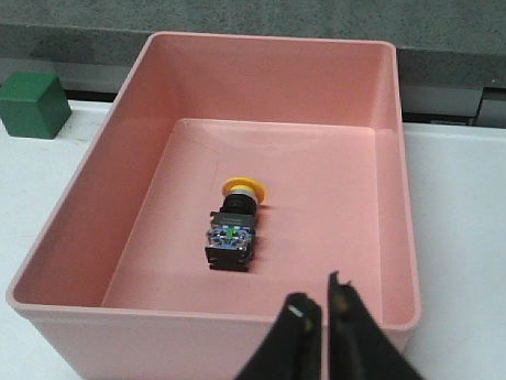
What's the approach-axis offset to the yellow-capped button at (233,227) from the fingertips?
About 30.0 cm along the axis.
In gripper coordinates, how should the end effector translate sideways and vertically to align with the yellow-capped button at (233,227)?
Move the gripper 6.9 cm left and 11.7 cm down.
